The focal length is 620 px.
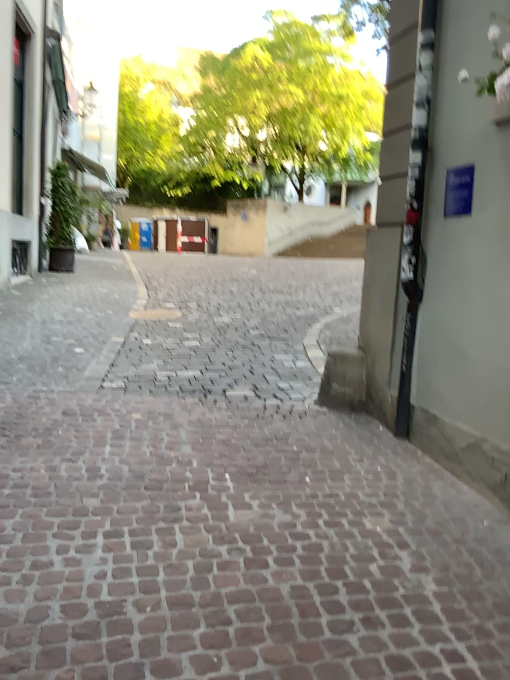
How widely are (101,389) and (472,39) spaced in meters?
3.44

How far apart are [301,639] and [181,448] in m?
1.79

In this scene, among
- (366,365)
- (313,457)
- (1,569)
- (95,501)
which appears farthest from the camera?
(366,365)

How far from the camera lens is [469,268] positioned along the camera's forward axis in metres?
3.46

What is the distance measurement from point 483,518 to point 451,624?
0.94 m

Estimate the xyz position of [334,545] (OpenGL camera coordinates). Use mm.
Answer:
(343, -892, -2735)

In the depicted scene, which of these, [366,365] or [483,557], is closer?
[483,557]

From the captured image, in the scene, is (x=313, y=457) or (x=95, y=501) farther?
(x=313, y=457)

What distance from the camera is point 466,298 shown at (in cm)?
348

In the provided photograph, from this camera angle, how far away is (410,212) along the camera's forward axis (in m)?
4.06

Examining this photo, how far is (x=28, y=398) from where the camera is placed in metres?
4.57

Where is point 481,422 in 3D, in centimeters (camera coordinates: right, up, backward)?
(121, -44, -336)

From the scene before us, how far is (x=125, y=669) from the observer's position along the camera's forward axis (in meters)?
1.95

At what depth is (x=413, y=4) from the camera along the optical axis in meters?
4.06

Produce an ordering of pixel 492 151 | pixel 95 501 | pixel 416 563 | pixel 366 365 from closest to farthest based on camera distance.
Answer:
pixel 416 563 < pixel 95 501 < pixel 492 151 < pixel 366 365

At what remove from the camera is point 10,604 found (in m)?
2.24

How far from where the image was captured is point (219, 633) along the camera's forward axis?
2121 millimetres

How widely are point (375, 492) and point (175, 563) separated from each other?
123 cm

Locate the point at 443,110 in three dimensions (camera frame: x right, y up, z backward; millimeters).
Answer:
(1133, 1386, -3741)

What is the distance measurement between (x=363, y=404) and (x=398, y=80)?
2280 millimetres

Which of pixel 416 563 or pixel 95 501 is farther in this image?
pixel 95 501

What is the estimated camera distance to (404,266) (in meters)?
4.07

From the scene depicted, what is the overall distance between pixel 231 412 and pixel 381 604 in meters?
2.28
